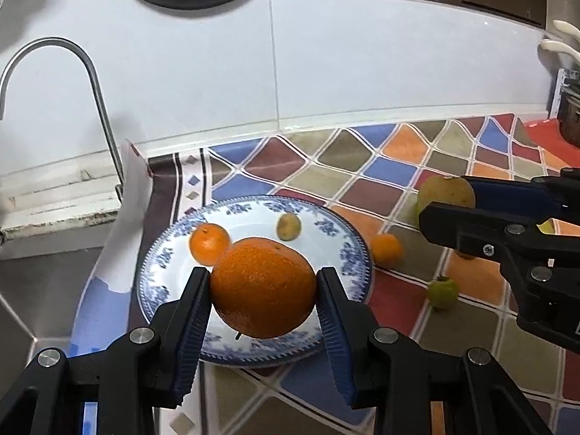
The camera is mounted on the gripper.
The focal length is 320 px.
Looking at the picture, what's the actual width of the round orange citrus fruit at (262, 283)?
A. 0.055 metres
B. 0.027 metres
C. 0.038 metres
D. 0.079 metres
C.
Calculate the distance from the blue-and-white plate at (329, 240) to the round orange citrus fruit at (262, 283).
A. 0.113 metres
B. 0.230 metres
B.
